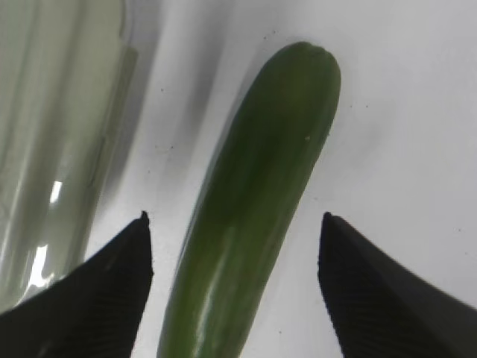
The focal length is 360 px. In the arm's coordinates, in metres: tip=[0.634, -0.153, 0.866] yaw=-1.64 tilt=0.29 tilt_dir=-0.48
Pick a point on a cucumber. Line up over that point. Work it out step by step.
Cucumber: pixel (261, 194)
Going straight down, the gripper lands at: (228, 219)
Offset right in the image ≈ 0.013 m
Offset up in the image ≈ 0.009 m
Image right, in the arm's axes = (cos(yaw), sin(yaw)) = (cos(-1.64), sin(-1.64)) = (-0.069, -0.998)
Image up, in the arm's axes = (-sin(yaw), cos(yaw)) = (0.998, -0.069)
Move = offset right × image right + offset up × image up = 0.013 × (-0.069, -0.998) + 0.009 × (0.998, -0.069) = (0.008, -0.014) m
Target = tip + move = (0.634, -0.153) + (0.008, -0.014) = (0.642, -0.167) m
Distance to move = √(0.008² + (-0.014)²) = 0.016 m
Already lined up (within 0.02 m)? 0.016 < 0.02, so yes
